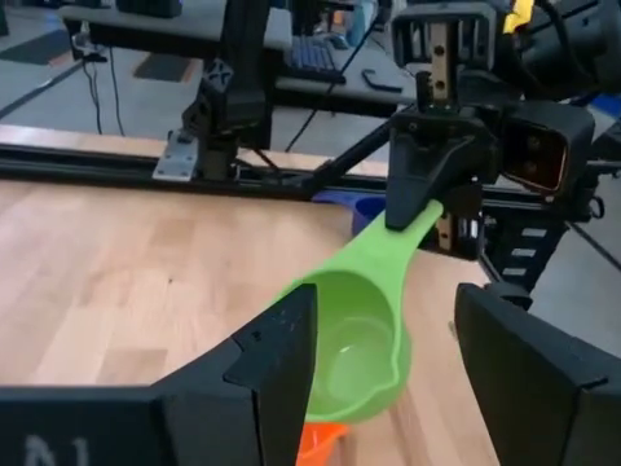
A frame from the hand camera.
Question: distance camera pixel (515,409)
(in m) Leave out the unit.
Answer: 0.072

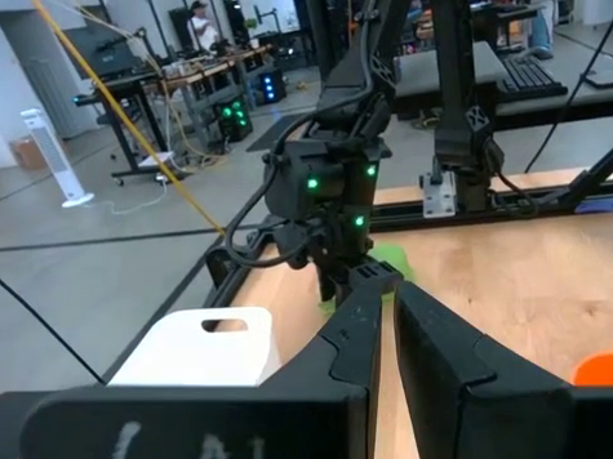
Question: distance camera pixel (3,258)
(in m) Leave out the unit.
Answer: 3.476

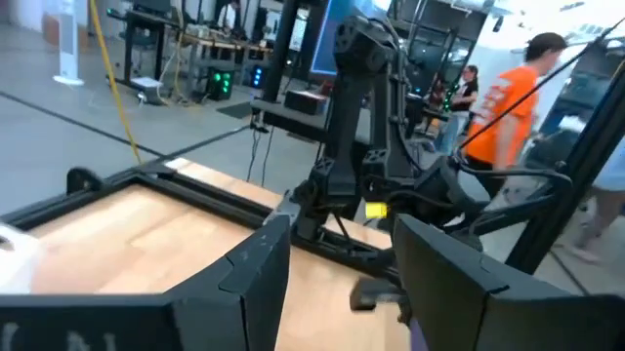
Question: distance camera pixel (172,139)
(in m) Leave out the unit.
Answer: 3.050

